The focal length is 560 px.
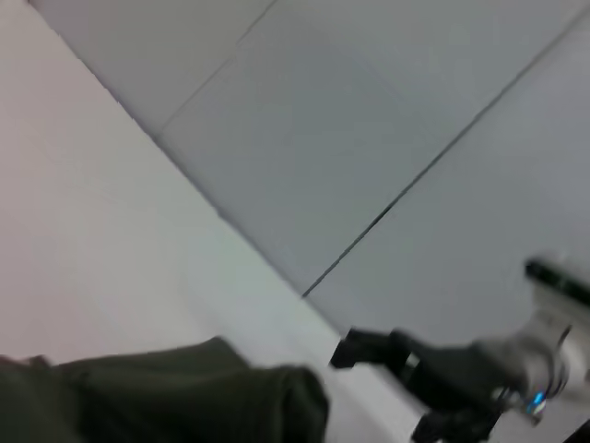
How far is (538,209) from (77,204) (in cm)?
60.0

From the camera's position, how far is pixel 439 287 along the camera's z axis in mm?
820

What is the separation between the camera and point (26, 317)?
35.5 centimetres

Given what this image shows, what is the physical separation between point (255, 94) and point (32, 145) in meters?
0.425

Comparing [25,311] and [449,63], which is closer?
[25,311]

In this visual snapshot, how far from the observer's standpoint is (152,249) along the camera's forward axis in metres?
0.591

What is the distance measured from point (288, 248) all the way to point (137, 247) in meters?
0.364

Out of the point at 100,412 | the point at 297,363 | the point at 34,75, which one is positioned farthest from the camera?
the point at 34,75

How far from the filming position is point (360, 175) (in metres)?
0.863

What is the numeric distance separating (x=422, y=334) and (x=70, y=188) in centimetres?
52.6

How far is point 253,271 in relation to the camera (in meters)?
0.795

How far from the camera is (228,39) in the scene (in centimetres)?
94.4

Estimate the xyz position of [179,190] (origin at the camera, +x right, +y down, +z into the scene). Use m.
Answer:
(-0.166, -0.053, 0.852)

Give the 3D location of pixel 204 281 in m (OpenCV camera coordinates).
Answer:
(-0.094, 0.063, 0.622)

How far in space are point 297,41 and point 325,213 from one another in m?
0.281

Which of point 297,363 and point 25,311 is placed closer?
point 25,311

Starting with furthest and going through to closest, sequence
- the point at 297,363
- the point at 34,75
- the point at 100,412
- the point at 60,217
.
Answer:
1. the point at 34,75
2. the point at 297,363
3. the point at 60,217
4. the point at 100,412

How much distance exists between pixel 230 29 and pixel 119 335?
2.202 feet

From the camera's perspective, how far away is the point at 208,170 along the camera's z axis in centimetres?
94.7

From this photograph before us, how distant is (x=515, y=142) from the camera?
79.7 centimetres

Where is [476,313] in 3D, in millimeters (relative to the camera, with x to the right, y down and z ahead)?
(266, 125, 804)

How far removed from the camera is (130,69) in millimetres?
1002

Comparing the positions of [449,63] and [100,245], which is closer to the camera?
[100,245]
